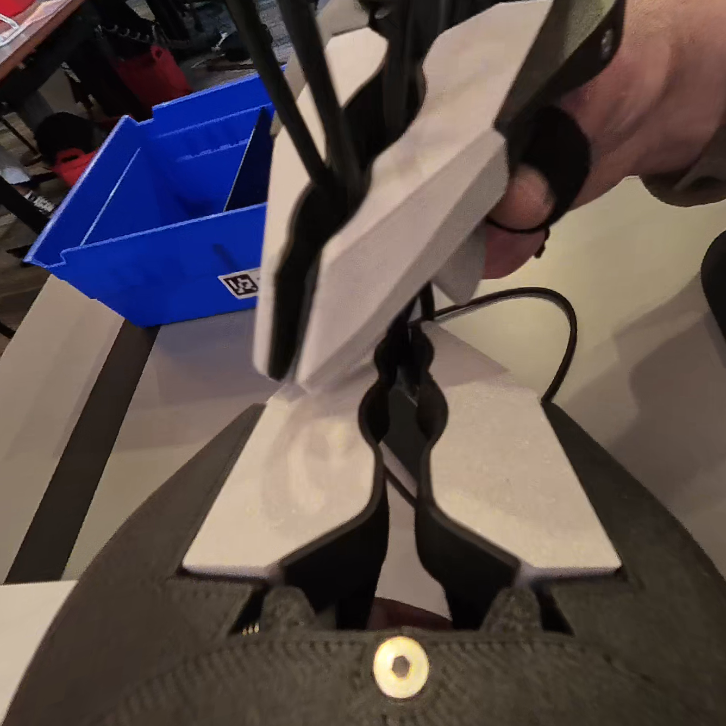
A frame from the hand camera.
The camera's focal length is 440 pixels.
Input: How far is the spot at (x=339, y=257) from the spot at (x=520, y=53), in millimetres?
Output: Close to 60 mm.
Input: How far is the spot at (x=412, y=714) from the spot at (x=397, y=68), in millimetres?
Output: Close to 112 mm.
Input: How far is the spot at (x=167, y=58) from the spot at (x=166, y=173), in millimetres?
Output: Close to 3152 mm.
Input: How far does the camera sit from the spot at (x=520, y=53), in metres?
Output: Maybe 0.092 m.
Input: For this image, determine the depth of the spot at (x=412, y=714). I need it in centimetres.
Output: Roughly 4.5 cm from the viewpoint.
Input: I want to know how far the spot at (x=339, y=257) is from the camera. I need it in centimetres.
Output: It's roughly 8.7 cm from the lens.
